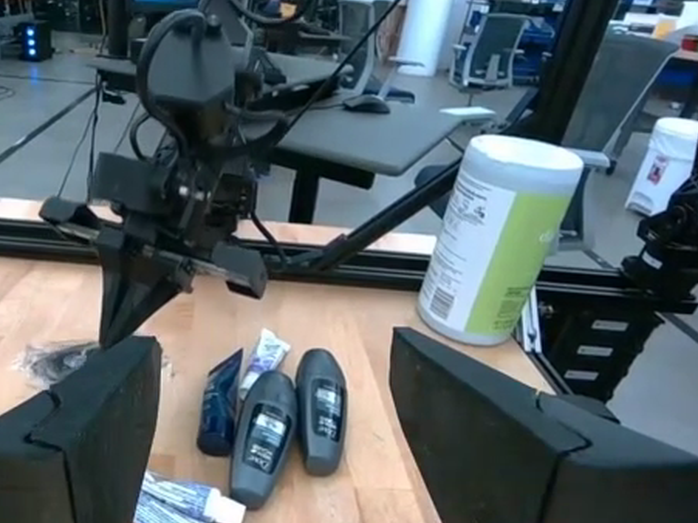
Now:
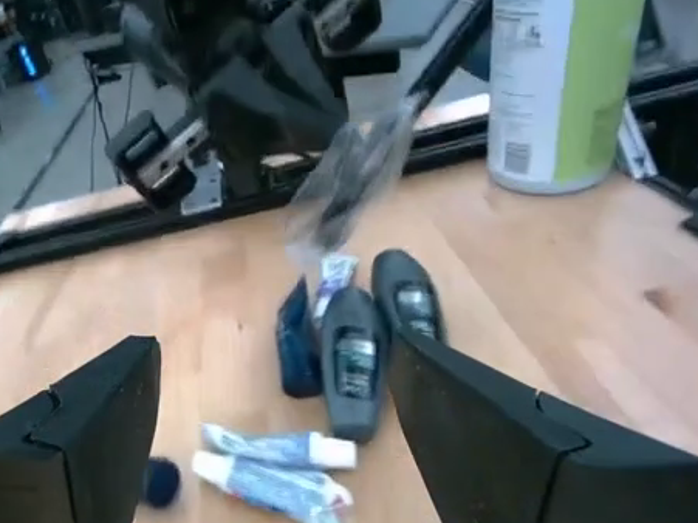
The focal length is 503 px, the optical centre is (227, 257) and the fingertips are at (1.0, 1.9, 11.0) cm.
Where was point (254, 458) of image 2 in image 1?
[157, 497]
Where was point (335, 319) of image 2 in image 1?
[258, 395]
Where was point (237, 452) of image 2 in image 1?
[144, 488]
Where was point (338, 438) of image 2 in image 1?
[232, 499]
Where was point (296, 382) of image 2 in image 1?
[209, 440]
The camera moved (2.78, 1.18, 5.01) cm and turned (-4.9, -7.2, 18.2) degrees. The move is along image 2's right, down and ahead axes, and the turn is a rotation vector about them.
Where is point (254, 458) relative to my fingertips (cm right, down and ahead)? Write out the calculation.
Match in image 1: (157, 497)
Lens distortion: small
Without the rotation = (157, 497) rotated by (4.9, 7.2, -18.2) degrees = (290, 446)
Parallax in x = 290 - 254 = 36 px
Pixels from centre = 290 - 227 = 63 px
Depth = (focal length * move right - pixels from centre * move ahead) / parallax = (503 * 2.78 - 63 * 5.01) / 36 = (1398.34 - 315.63) / 36 = 1082.71 / 36 = 30.1 cm
Right of the camera = (x - centre x) * depth / focal length = (254 - 227) * 30.1 / 503 = 1.6 cm
Down from the camera = (y - centre y) * depth / focal length = (458 - 257) * 30.1 / 503 = 12.0 cm
From the fingertips = (right, down, depth) - fingertips = (1.6, 12.0, 30.1) - (1.0, 1.9, 11.0) = (0.6, 10.1, 19.1) cm
Between the fingers? no
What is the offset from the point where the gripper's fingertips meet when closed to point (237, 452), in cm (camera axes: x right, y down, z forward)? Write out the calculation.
Match in image 1: (144, 488)
Lens distortion: small
Without the rotation = (144, 488) rotated by (4.9, 7.2, -18.2) degrees = (275, 441)
Parallax in x = 275 - 237 = 38 px
Pixels from centre = 275 - 227 = 48 px
Depth = (focal length * move right - pixels from centre * move ahead) / parallax = (503 * 2.78 - 48 * 5.01) / 38 = (1398.34 - 240.48) / 38 = 1157.86 / 38 = 30.5 cm
Right of the camera = (x - centre x) * depth / focal length = (237 - 227) * 30.5 / 503 = 0.6 cm
Down from the camera = (y - centre y) * depth / focal length = (452 - 257) * 30.5 / 503 = 11.8 cm
From the fingertips = (right, down, depth) - fingertips = (0.6, 11.8, 30.5) - (1.0, 1.9, 11.0) = (-0.4, 9.9, 19.5) cm
Between the fingers? no
